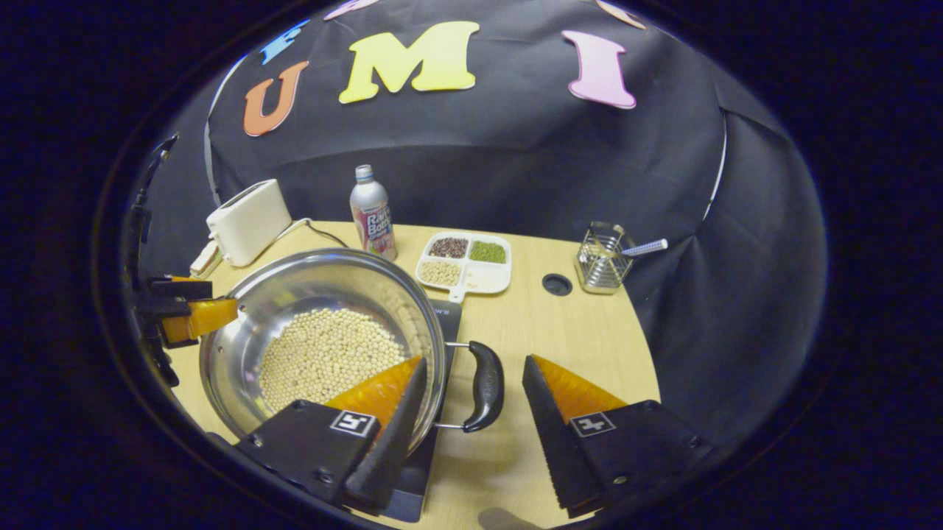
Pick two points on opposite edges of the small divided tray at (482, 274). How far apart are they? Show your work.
Real size ≈ 16.2 cm
Edge pixels: (417, 262), (510, 272)
Apparent size = sqrt((510 - 417)^2 + (272 - 262)^2) = 94 px
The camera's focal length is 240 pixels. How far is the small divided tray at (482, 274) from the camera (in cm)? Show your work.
Distance from the camera = focal length * real size / apparent size = 240 * 16.2 / 94 = 41.4 cm
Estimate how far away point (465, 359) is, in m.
0.271
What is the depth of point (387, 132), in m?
0.470
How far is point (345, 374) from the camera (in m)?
0.191
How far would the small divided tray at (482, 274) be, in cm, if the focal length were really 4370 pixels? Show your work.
Distance from the camera = focal length * real size / apparent size = 4370 * 16.2 / 94 = 753.1 cm
